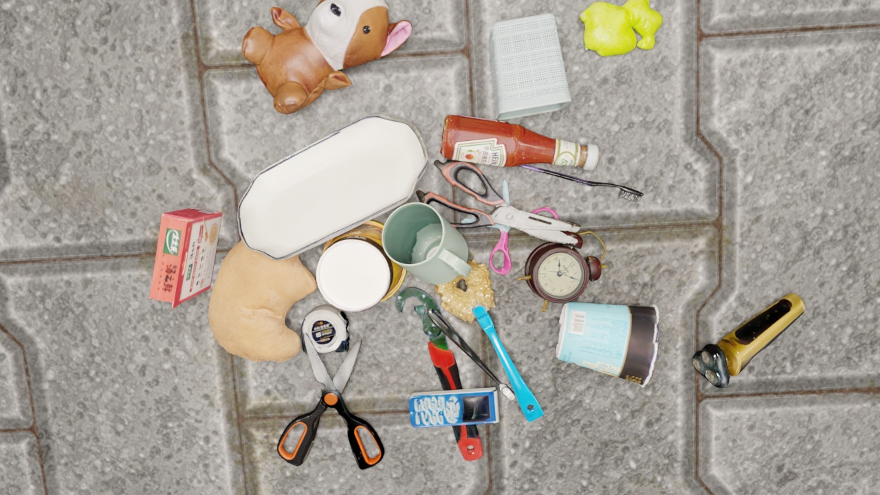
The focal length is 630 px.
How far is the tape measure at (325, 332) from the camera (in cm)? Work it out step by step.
Edges: (324, 304), (324, 353)
True span across the line of sight ~ 6.9 cm
Span in the image = 353 - 304 = 49 px
Depth = focal length * true span / span in the image = 630 * 6.9 / 49 = 88.7 cm
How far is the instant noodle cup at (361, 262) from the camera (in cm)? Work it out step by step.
Edges: (324, 299), (396, 263)
True span across the line of sight ~ 10.6 cm
Span in the image = sqrt((396 - 324)**2 + (299 - 263)**2) = 80 px
Depth = focal length * true span / span in the image = 630 * 10.6 / 80 = 83.5 cm
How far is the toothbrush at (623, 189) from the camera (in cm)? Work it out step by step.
Edges: (523, 165), (638, 200)
True span across the line of sight ~ 16.3 cm
Span in the image = sqrt((638 - 523)**2 + (200 - 165)**2) = 120 px
Depth = focal length * true span / span in the image = 630 * 16.3 / 120 = 85.6 cm
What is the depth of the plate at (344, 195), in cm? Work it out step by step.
Edges: (239, 231), (422, 139)
True span across the line of sight ~ 26.8 cm
Span in the image = sqrt((422 - 239)**2 + (231 - 139)**2) = 205 px
Depth = focal length * true span / span in the image = 630 * 26.8 / 205 = 82.4 cm
